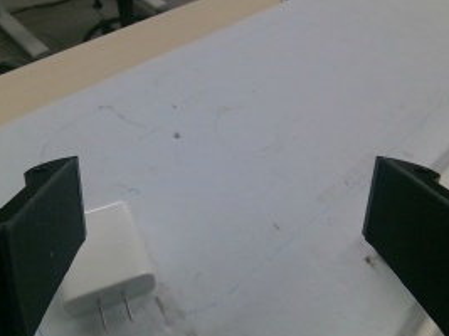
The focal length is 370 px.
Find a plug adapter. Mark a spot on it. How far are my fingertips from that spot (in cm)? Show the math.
Where the fingertips would meet: pixel (222, 197), depth ~ 11.4 cm
Plug adapter: pixel (108, 278), depth ~ 18.0 cm
Forward = object depth - fingertip depth = 18.0 - 11.4 = 6.6 cm
Right of the fingertips ~ -5.1 cm
Down from the fingertips ~ 4.4 cm
Distance = sqrt(forward**2 + right**2 + down**2) = sqrt(6.6**2 + (-5.1)**2 + 4.4**2) = 9.4 cm
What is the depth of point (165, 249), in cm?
21.9
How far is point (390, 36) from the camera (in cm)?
37.5
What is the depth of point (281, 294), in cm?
20.3
